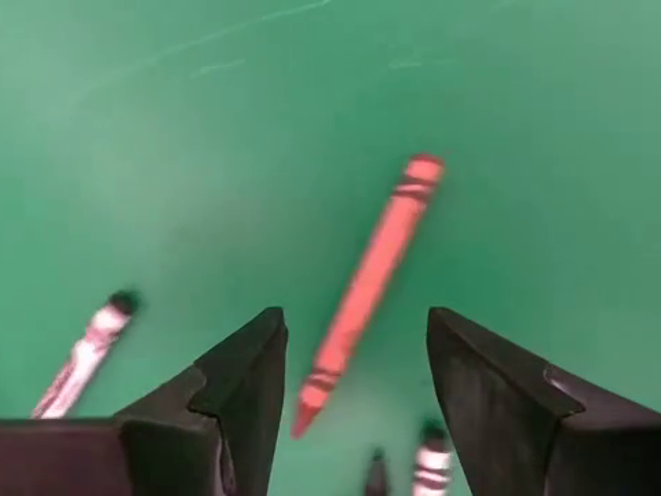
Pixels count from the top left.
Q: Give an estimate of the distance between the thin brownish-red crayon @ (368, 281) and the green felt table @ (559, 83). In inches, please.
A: My estimate is 3.5 inches.
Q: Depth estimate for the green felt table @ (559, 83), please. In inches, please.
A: About 5.7 inches.
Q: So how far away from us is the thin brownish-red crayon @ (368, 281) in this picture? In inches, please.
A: About 5.5 inches.
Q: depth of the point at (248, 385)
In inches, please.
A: 2.8 inches.
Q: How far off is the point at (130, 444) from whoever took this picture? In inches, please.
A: Maybe 1.4 inches.
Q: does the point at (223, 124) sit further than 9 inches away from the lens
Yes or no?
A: No
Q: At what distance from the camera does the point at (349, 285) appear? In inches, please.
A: 5.9 inches, roughly.
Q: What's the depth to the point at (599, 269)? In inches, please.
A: Estimated at 5.8 inches.
